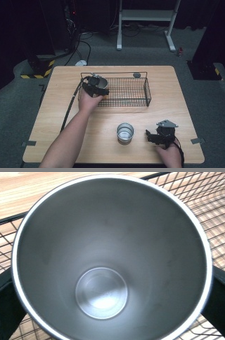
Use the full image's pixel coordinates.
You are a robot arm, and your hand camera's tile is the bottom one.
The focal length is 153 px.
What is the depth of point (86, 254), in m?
0.138
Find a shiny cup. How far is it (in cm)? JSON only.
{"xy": [111, 257], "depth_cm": 14.4}
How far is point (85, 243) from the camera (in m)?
0.126
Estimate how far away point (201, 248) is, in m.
0.066
